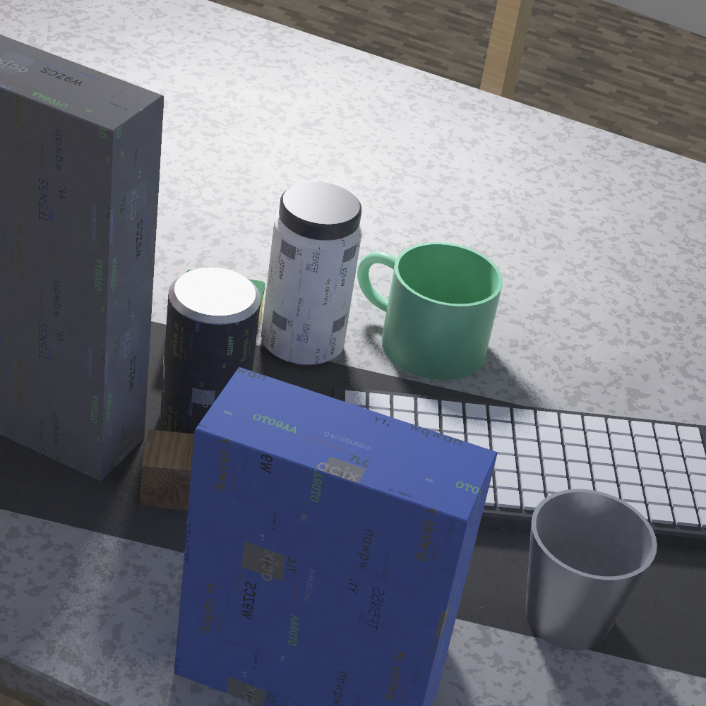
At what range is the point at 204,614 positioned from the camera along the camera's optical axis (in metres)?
0.916

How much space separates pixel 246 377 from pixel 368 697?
0.209 m

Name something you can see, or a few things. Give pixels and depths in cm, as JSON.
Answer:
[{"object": "box", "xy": [323, 549], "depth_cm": 85.0}, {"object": "mug", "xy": [430, 323], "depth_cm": 119.7}]

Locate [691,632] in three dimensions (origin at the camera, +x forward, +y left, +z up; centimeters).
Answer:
(104.4, -23.4, -19.4)

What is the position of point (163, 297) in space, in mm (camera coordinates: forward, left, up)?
(1270, 159, 47)

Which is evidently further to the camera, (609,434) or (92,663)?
(609,434)

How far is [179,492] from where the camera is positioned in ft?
3.491

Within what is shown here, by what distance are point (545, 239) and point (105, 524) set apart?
1.820 feet

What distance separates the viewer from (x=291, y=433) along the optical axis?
83.9 cm

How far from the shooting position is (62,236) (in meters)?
0.974

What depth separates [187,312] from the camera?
41.68 inches

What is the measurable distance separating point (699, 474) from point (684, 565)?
0.088 metres

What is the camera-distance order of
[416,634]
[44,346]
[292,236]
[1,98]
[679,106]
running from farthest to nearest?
[679,106]
[292,236]
[44,346]
[1,98]
[416,634]

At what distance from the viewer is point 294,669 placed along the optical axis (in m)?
0.916

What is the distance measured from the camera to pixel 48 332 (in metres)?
1.029

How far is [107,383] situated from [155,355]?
0.571 ft

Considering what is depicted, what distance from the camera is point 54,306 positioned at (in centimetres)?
101.2

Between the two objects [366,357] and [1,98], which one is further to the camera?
[366,357]
